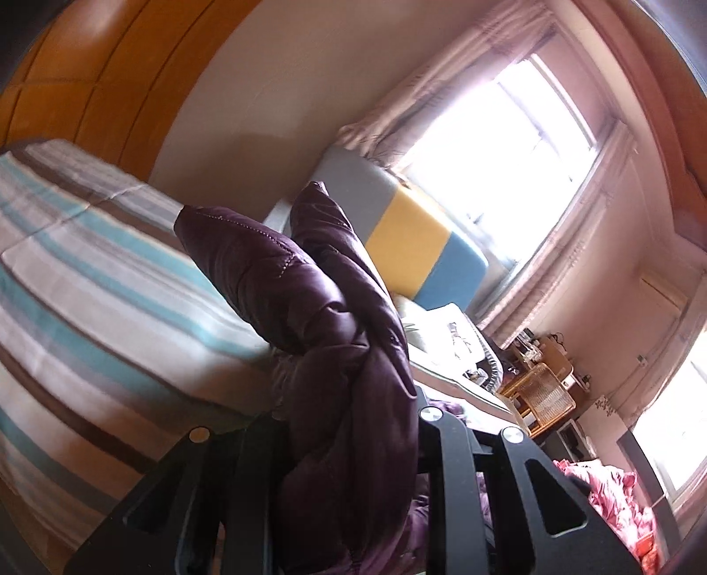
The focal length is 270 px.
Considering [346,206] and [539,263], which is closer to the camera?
[346,206]

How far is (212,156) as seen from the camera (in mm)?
1219

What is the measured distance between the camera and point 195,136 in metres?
1.149

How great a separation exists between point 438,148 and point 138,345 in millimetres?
1690

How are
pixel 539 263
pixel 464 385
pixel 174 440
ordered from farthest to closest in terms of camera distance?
pixel 539 263 > pixel 464 385 > pixel 174 440

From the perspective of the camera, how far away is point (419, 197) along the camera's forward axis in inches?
50.25

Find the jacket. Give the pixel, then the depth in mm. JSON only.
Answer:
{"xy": [336, 345], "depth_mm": 84}

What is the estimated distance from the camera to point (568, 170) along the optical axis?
1310 mm

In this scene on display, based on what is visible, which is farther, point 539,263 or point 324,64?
point 539,263

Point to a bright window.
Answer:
(508, 146)

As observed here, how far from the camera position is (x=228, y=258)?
10.2 centimetres

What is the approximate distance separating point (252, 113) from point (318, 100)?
35.8cm

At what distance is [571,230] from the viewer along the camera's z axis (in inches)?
54.41

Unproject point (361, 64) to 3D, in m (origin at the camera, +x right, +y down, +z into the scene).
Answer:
(0.049, -1.220, 1.048)

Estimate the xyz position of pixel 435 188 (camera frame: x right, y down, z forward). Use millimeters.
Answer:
(509, -655, 1518)

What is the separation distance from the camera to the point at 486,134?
1.318 m

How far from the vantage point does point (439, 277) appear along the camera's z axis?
1369mm

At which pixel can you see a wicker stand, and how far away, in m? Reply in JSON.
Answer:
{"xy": [548, 394], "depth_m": 1.325}

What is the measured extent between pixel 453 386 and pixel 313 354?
0.576 m

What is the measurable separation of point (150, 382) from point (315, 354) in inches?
7.82
